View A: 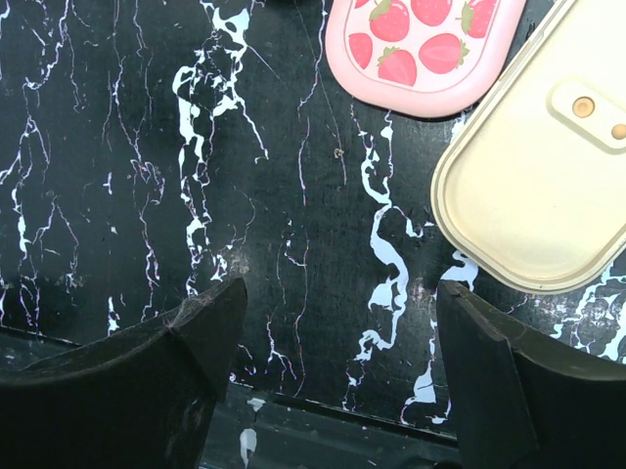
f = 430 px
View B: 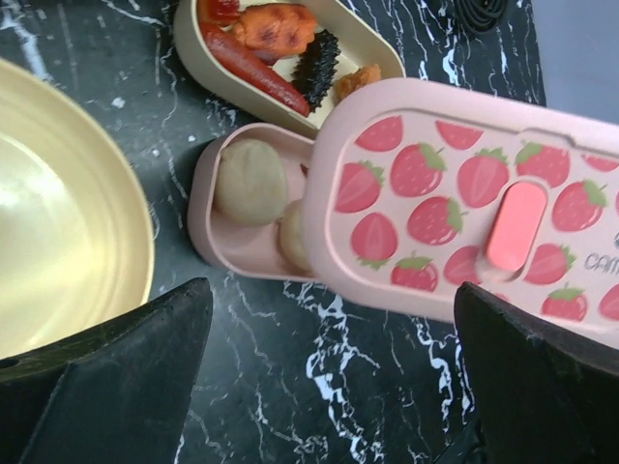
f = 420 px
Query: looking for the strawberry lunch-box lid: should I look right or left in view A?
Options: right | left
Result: right
